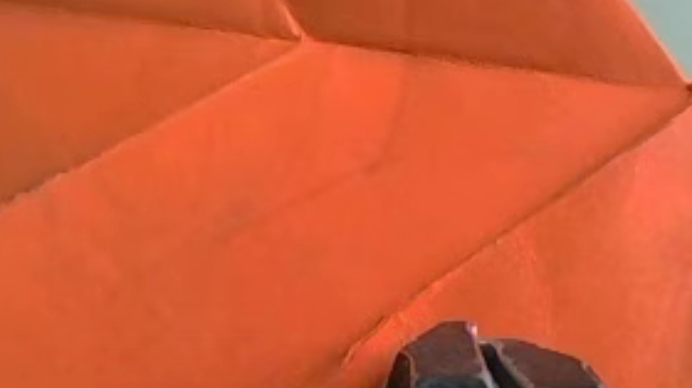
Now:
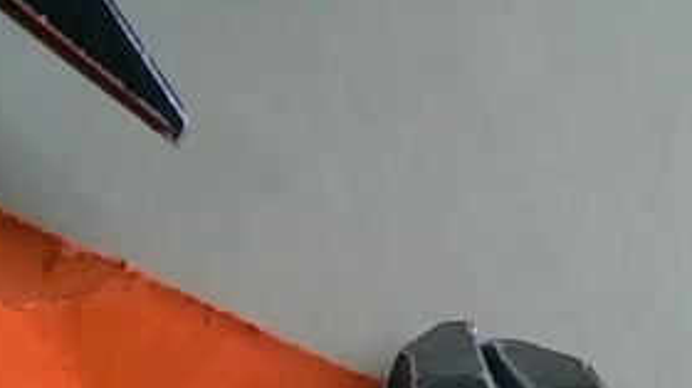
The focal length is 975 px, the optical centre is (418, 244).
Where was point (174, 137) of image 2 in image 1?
moved
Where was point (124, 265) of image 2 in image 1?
moved
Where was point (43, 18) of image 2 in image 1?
moved
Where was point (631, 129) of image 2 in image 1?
out of view
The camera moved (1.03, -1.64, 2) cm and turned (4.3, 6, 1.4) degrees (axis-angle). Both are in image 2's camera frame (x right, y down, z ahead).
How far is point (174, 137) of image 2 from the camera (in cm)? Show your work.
Match in image 1: it moved, so can't triangulate
Depth ≈ 10.8 cm
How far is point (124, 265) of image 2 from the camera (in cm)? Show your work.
Match in image 1: it moved, so can't triangulate
Depth ≈ 11.2 cm
